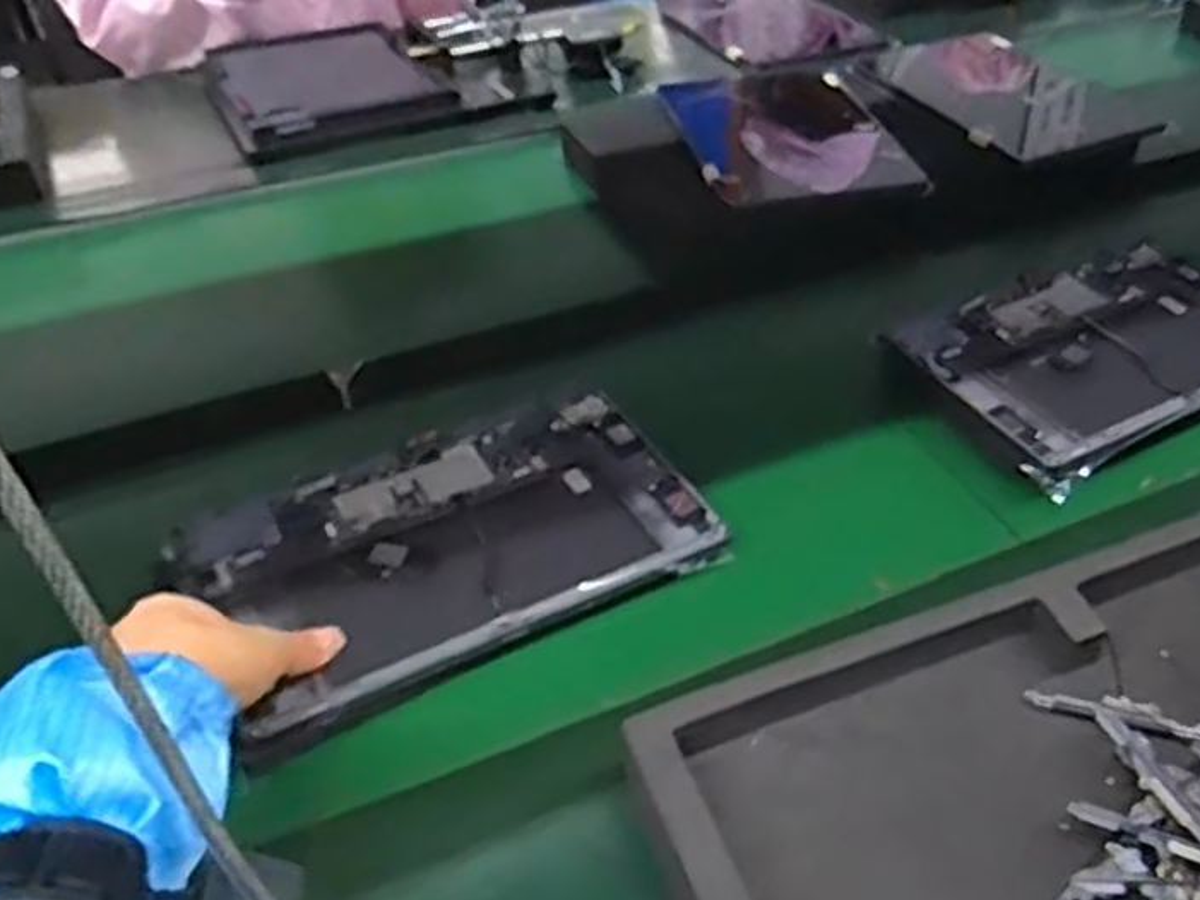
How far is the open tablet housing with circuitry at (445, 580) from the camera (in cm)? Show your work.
Opposite edges: (234, 745), (723, 520)
Physical size ≈ 28.9 cm
Size in the image = √((723 − 234)² + (745 − 520)²) = 538 px
Focal length ≈ 1070 px
Depth = focal length × physical size ÷ size in the image = 1070 × 28.9 ÷ 538 = 57.5 cm
